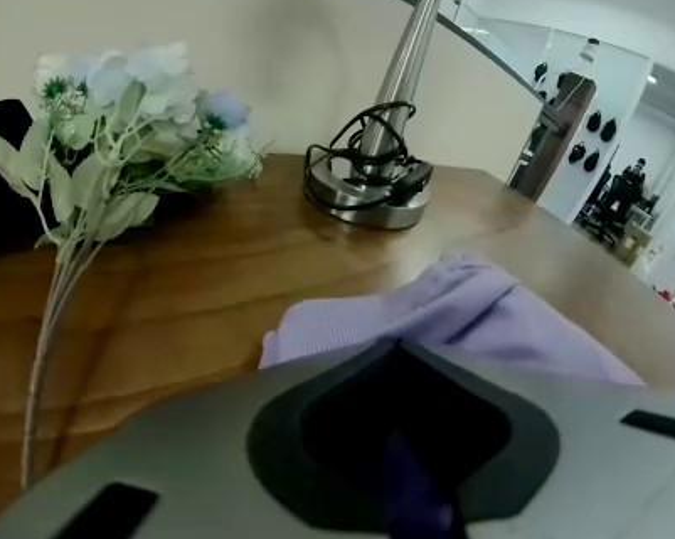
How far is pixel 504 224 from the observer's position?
328 millimetres

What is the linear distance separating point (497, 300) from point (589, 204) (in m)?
4.357

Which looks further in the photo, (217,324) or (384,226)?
(384,226)

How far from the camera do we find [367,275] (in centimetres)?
19.7

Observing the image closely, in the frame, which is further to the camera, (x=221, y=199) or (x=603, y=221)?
(x=603, y=221)

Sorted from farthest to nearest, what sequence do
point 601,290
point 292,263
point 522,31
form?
point 522,31
point 601,290
point 292,263

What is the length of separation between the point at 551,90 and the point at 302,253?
11.841 feet

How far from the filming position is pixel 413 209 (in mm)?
247

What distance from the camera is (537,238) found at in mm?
322

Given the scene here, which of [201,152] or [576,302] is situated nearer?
[201,152]

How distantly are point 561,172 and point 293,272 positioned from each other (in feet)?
10.982

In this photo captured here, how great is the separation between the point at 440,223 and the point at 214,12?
0.349 metres

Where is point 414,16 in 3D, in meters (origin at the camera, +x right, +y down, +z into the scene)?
(0.061, -0.230, 0.154)

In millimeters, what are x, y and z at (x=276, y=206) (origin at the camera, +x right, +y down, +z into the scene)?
(-58, -58, 237)

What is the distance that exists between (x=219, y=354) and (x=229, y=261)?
0.068m

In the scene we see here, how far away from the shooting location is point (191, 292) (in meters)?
0.152

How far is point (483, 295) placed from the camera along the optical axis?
0.401 feet

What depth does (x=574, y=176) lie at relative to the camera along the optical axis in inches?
76.21

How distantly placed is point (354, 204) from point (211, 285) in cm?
13.7

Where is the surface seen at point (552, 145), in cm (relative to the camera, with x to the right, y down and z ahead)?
(104.9, -57.7, 86.6)

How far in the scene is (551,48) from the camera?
1.615 metres

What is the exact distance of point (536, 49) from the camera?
1774mm

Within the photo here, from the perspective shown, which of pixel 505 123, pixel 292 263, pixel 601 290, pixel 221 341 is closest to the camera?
pixel 221 341
